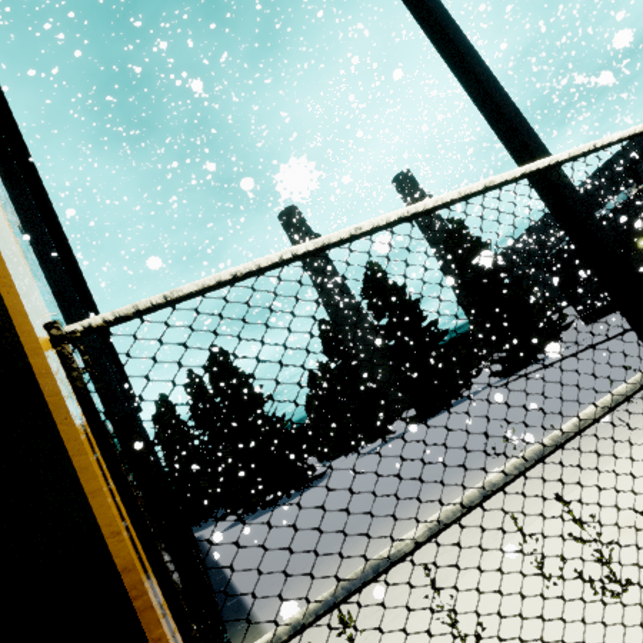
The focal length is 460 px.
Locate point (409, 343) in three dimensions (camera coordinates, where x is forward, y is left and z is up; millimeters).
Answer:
(37866, -7222, -2002)

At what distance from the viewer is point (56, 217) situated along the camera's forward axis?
18555mm

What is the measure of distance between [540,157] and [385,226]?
1873mm

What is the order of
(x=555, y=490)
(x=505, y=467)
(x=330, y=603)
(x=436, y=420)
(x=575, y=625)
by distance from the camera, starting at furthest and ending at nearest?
(x=436, y=420) → (x=555, y=490) → (x=575, y=625) → (x=505, y=467) → (x=330, y=603)

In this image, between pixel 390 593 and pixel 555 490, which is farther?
pixel 555 490

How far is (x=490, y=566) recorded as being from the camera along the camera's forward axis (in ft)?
15.5

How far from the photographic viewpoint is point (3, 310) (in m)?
1.76

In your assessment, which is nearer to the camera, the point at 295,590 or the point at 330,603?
the point at 330,603

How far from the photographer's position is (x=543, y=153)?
386 cm

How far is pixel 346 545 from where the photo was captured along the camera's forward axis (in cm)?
972

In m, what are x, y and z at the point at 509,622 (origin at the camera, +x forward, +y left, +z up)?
(3.56, -1.53, -2.46)

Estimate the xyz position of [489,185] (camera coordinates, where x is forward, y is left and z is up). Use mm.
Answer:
(3177, -1122, 897)

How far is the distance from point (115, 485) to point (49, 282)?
1185 centimetres

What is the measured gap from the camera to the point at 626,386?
9.11ft

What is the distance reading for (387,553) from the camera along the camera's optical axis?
80.6 inches

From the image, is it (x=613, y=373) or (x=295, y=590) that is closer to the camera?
(x=295, y=590)

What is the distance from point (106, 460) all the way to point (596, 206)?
84.2 m

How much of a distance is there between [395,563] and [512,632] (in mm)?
2227

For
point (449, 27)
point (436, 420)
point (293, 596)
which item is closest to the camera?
point (449, 27)

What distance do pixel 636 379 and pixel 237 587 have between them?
11543 mm

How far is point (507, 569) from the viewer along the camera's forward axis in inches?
175

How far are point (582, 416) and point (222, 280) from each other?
2180 mm

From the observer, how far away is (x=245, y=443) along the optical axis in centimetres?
3882
